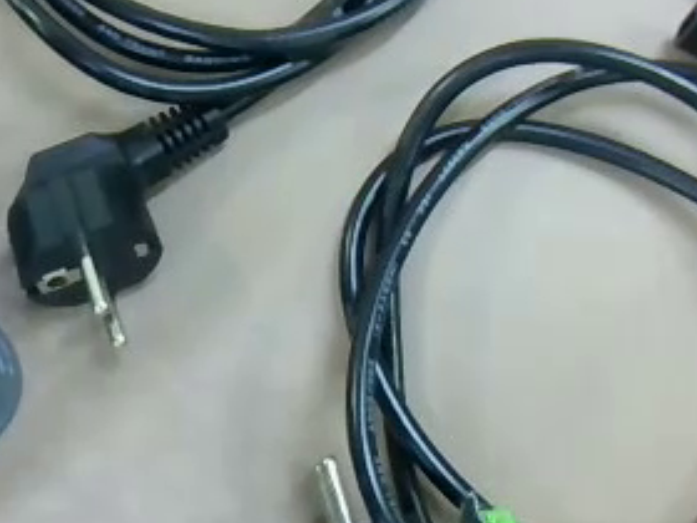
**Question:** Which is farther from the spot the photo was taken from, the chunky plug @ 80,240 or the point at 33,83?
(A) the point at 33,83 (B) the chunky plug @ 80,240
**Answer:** (A) the point at 33,83

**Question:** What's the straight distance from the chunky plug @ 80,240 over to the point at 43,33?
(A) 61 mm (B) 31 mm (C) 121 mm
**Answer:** (A) 61 mm

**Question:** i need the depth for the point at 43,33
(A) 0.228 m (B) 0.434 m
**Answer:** (A) 0.228 m

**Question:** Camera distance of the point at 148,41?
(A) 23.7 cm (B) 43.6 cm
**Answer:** (A) 23.7 cm

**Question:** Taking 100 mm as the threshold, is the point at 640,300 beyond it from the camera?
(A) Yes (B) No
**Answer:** (A) Yes

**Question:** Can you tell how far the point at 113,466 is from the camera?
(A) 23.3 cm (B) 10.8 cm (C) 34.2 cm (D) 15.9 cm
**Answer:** (A) 23.3 cm

